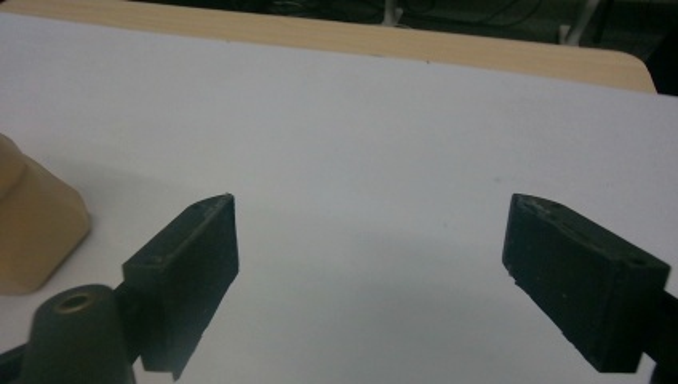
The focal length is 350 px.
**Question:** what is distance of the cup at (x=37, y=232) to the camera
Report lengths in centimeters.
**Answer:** The depth is 18.2 cm.

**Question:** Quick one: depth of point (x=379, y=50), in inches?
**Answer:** 14.2 in, roughly.

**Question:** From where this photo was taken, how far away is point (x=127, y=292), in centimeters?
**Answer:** Looks like 6.5 cm.

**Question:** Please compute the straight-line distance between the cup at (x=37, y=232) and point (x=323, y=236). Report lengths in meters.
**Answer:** They're about 0.152 m apart.

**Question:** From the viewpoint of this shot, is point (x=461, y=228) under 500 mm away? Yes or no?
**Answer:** Yes.

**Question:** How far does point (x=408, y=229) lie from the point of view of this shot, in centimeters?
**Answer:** That's 20.4 cm.

